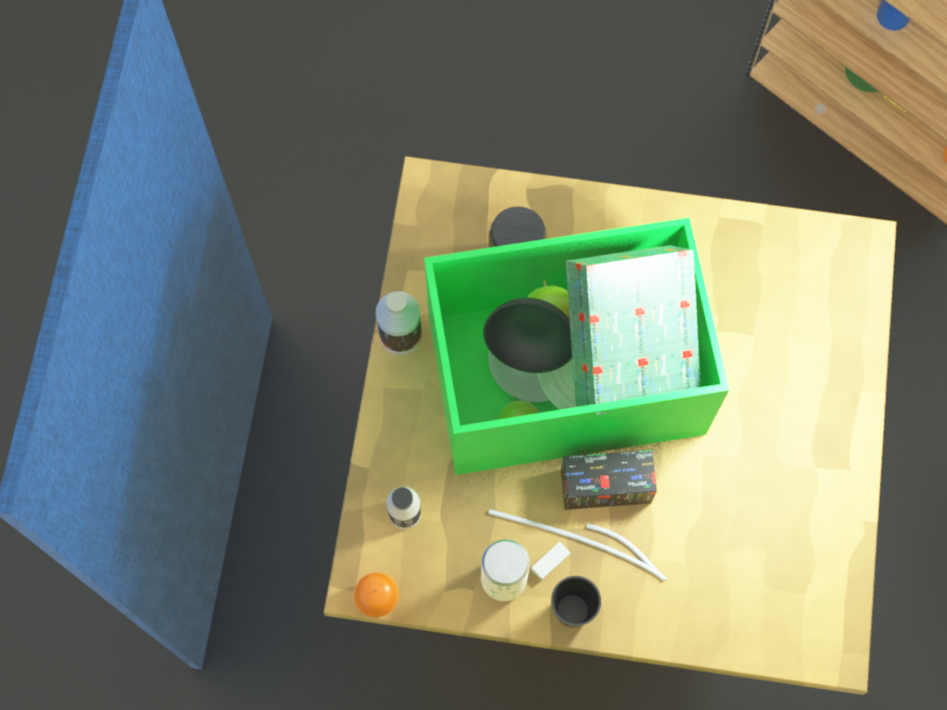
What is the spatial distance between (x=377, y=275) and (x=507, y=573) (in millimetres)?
1351

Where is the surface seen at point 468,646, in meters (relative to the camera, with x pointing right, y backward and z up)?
(-0.010, -3.093, -0.585)

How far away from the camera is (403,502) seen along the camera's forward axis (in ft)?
7.113

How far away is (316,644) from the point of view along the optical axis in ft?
10.149

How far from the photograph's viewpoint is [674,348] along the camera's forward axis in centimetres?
212.5

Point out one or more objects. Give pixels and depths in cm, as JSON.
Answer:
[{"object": "cup", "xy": [575, 601], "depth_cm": 222.0}, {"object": "can", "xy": [504, 569], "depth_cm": 211.6}]

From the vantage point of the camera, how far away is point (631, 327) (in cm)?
209.3

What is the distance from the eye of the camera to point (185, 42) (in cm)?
354.2

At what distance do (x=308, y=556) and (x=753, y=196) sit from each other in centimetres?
125.3

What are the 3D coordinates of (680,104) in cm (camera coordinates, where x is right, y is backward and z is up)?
(46.9, -349.2, 56.7)

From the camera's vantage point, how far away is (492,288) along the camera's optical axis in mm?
2289

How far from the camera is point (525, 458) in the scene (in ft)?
7.423

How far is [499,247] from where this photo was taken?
2166mm

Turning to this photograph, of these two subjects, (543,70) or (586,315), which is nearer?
(586,315)

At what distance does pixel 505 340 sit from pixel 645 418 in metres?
0.228

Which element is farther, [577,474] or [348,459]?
[348,459]

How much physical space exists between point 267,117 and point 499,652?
130.4 cm
